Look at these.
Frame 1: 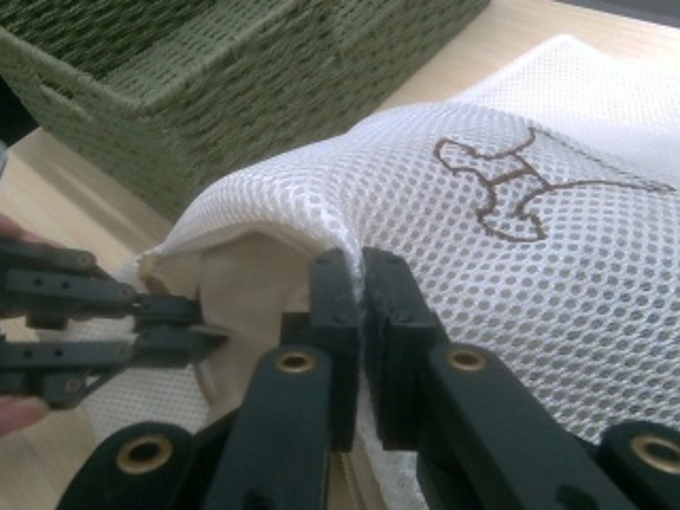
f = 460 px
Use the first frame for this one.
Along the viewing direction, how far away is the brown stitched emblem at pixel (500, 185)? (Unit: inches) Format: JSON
{"result_in": 6.7}

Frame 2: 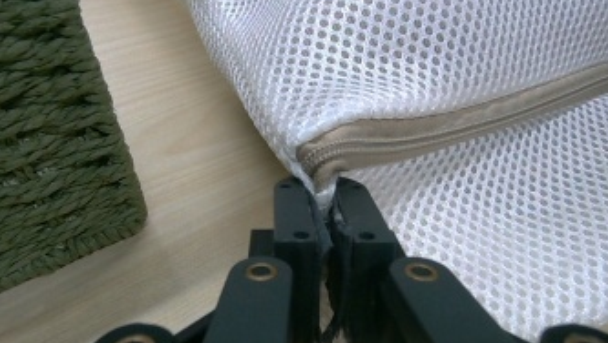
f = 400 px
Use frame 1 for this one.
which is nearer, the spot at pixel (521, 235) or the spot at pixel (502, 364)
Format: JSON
{"result": "spot at pixel (502, 364)"}

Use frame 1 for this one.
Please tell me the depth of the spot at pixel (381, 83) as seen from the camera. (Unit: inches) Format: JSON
{"result_in": 14.8}

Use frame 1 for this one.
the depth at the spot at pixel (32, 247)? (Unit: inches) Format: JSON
{"result_in": 7.4}

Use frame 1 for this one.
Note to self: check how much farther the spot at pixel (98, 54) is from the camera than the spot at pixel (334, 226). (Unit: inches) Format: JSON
{"result_in": 12.1}

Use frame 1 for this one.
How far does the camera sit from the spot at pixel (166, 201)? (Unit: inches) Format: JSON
{"result_in": 12.0}

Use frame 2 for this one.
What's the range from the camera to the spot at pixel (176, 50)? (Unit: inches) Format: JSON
{"result_in": 10.6}

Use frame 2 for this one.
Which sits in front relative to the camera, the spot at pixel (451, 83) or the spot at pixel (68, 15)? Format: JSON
{"result": "spot at pixel (68, 15)"}

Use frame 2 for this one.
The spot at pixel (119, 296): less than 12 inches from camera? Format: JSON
{"result": true}

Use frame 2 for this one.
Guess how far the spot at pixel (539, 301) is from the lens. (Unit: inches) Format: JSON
{"result_in": 4.1}

